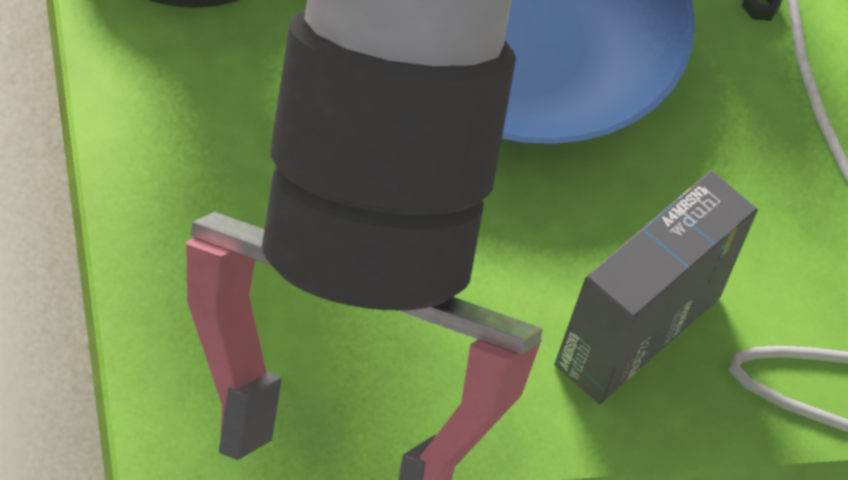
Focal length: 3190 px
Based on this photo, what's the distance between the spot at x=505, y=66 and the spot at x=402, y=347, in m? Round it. 0.4
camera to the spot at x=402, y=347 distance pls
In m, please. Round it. 1.4
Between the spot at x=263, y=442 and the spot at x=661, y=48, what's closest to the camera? spot at x=263, y=442
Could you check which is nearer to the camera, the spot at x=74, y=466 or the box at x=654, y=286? box at x=654, y=286
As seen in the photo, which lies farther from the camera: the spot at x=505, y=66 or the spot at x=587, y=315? spot at x=587, y=315
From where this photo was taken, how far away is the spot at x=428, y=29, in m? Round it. 1.0
